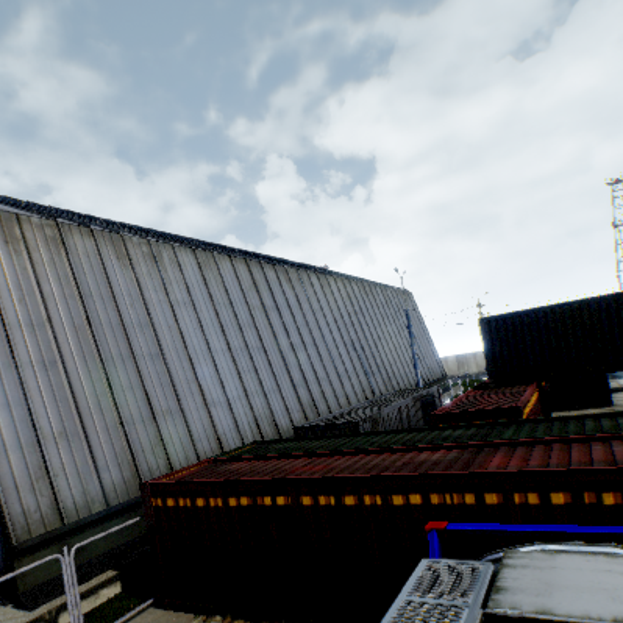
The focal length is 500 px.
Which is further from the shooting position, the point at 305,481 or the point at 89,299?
the point at 89,299

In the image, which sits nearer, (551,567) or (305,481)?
(551,567)

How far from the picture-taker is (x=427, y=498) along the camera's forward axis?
8.33 m

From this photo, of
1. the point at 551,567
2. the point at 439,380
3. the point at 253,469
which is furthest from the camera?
the point at 439,380

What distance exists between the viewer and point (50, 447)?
1267 centimetres

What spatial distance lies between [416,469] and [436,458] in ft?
2.62

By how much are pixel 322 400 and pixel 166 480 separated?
645 inches

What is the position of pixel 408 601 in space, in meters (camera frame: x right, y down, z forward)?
(0.81, 2.47, 4.09)

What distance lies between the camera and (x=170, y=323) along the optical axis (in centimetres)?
1936

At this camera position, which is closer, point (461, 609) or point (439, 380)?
point (461, 609)

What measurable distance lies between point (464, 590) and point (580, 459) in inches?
201

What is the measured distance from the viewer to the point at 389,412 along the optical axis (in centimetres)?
2025

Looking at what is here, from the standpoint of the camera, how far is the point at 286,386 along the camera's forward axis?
24855 mm

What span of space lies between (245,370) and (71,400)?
942 cm

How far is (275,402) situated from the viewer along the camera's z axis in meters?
23.4

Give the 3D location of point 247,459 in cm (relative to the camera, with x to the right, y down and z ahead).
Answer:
(-171, 396, 1275)

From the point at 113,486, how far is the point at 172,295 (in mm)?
8667

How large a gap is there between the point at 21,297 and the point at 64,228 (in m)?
3.65

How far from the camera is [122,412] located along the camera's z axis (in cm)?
1530

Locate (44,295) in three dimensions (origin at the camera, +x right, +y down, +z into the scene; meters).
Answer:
(-8.27, -0.45, 14.79)

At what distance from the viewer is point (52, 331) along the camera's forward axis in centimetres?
1443

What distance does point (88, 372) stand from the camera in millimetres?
14883

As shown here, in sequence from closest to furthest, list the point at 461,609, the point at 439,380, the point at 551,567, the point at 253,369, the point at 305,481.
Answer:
the point at 461,609, the point at 551,567, the point at 305,481, the point at 253,369, the point at 439,380
